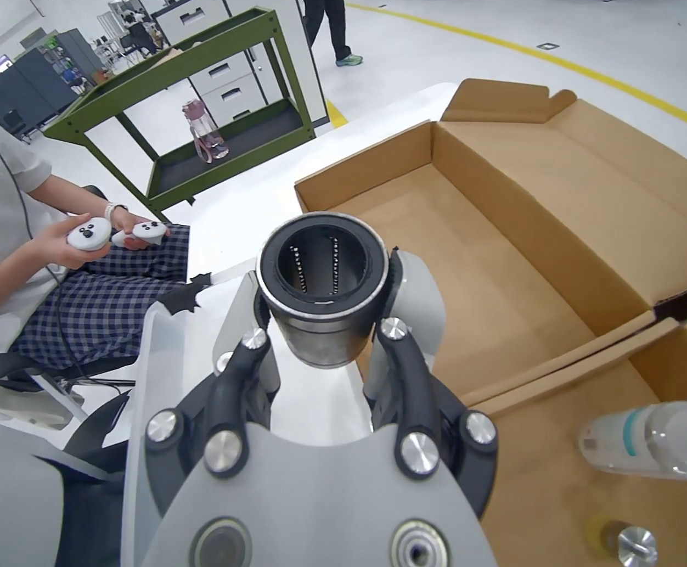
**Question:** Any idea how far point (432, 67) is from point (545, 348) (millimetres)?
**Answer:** Roughly 2395 mm.

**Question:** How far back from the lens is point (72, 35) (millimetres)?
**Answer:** Looks like 3777 mm.

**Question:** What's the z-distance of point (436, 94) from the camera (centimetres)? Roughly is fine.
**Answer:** Roughly 49 cm from the viewpoint.

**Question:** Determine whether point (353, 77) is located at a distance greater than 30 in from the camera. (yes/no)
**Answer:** Yes.

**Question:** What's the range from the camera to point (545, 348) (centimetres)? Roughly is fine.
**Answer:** The camera is 24 cm from point (545, 348).

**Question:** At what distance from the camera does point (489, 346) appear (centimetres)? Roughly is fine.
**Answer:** I'd estimate 25 cm.

